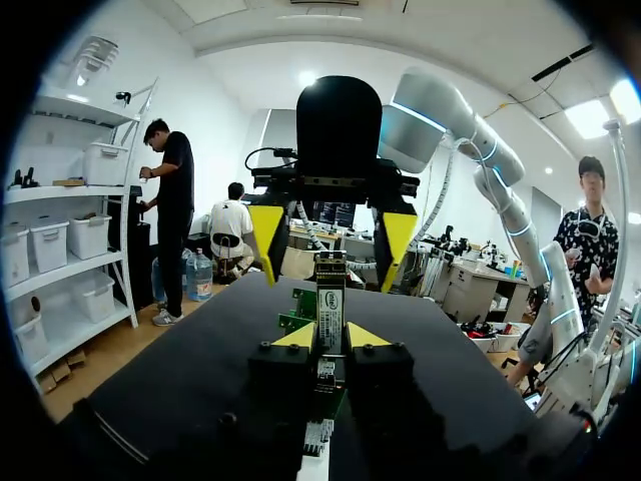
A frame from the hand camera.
the spot at (151, 230)-the slim silver optical module near (329, 298) closer to camera = the slim silver optical module near (329, 298)
viewer distance to the spot at (228, 112) = 2.34 metres
measured depth of the spot at (225, 184) = 2.87 metres
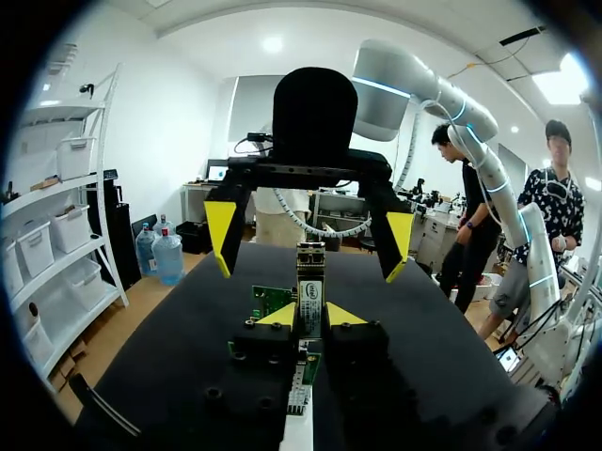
the small silver optical module near (309, 293)-the spot at (153, 303) closer to camera = the small silver optical module near (309, 293)
viewer distance to the spot at (379, 115) = 0.24 metres
measured depth of the spot at (376, 183) = 0.15 metres
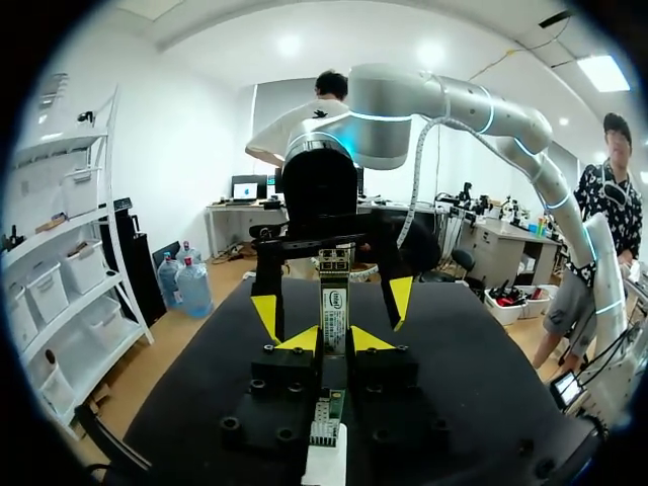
the optical module near (332, 293)-the spot at (222, 171) closer to camera = the optical module near (332, 293)
viewer distance to the spot at (259, 185) = 2.78 metres
measured depth of the spot at (454, 124) = 0.26 metres
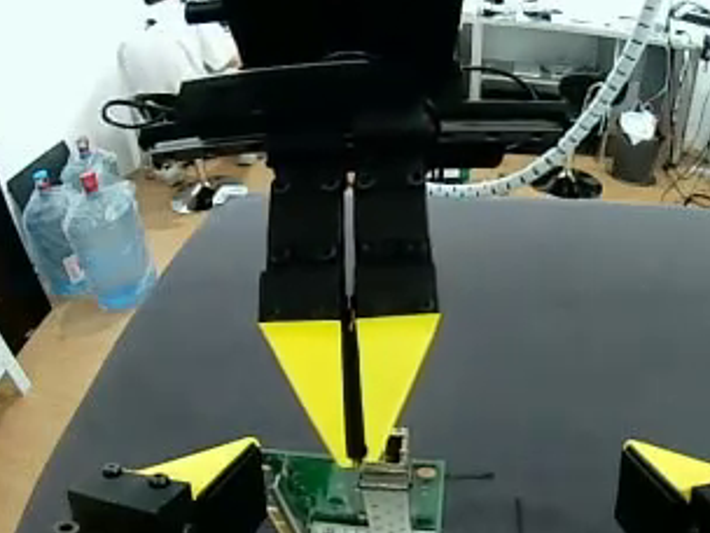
the circuit board near (358, 520)-the spot at (482, 323) closer to camera = the circuit board near (358, 520)
viewer distance to the spot at (78, 185) = 1.72 metres
measured depth of the spot at (468, 354) = 0.38 metres
